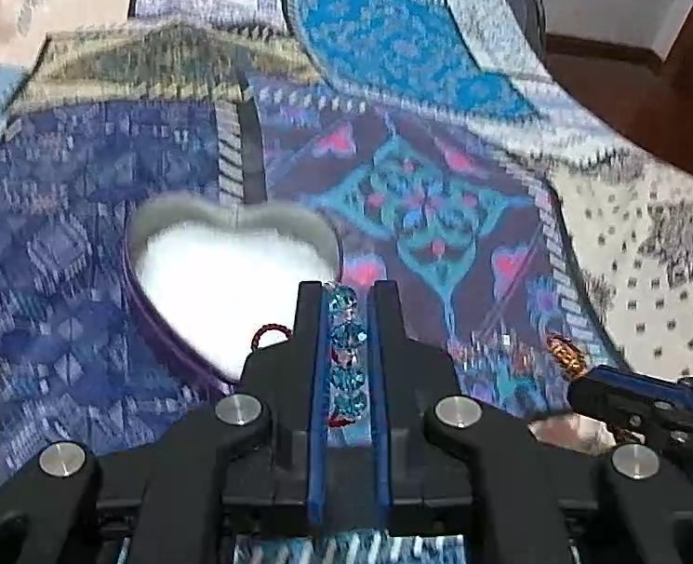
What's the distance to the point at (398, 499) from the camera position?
approx. 2.8 in
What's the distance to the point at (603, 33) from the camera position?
approx. 73.6 in
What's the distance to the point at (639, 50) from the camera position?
approx. 77.9 in
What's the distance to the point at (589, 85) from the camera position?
approx. 70.4 in
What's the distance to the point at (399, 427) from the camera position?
approx. 3.2 in
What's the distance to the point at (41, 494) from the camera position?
approx. 2.5 in
